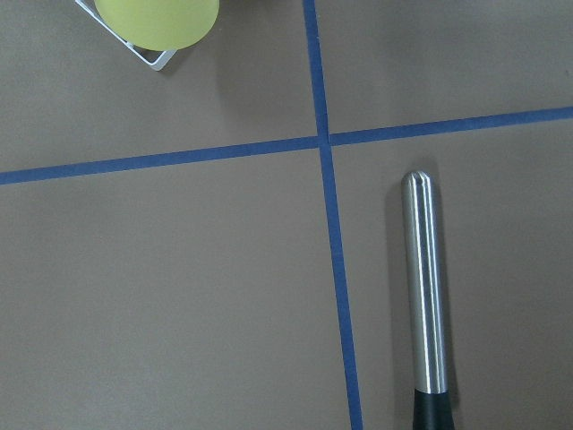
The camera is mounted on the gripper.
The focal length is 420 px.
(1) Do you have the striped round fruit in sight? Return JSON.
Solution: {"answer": false}
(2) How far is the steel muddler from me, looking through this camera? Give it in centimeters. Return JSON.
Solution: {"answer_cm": 33}
